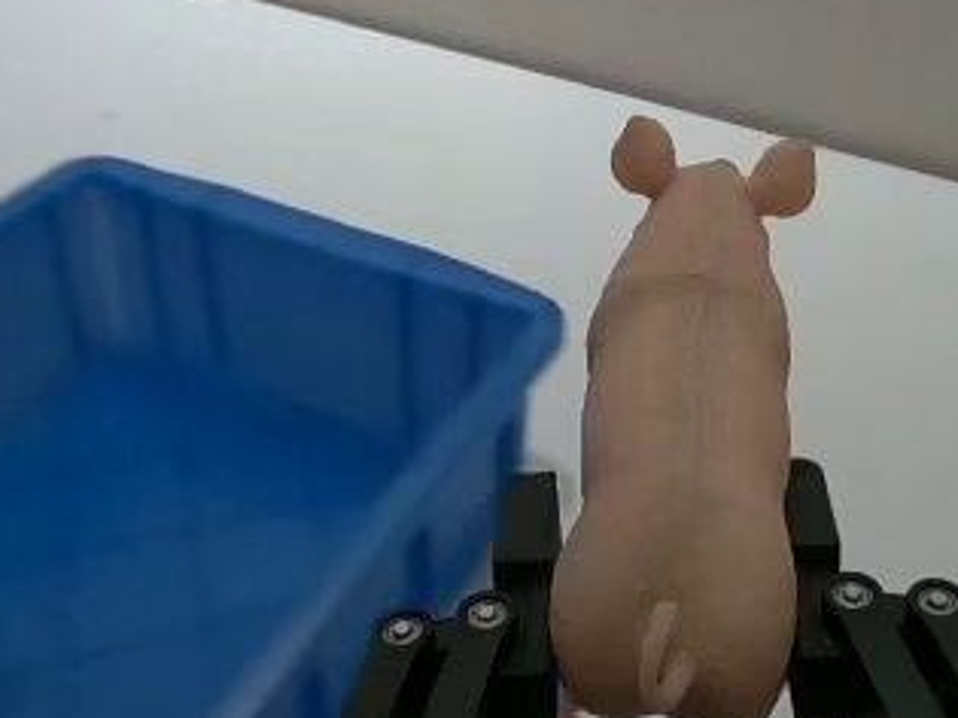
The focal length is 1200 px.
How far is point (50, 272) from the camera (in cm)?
38.1
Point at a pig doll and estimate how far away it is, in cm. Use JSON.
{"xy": [676, 567], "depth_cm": 14.3}
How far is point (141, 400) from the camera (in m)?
0.394
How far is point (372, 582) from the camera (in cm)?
27.0
